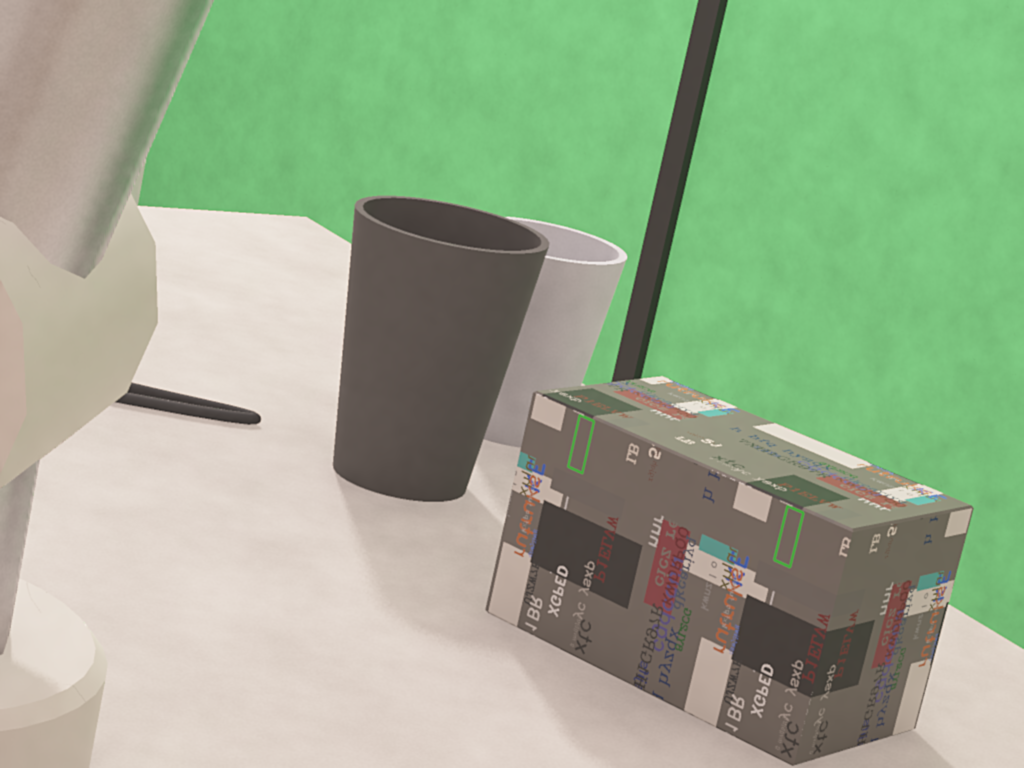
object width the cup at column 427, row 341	6.2 cm
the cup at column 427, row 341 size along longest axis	11.7 cm
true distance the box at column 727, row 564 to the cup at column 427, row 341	18.8 cm
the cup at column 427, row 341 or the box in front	the box
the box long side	14.9 cm
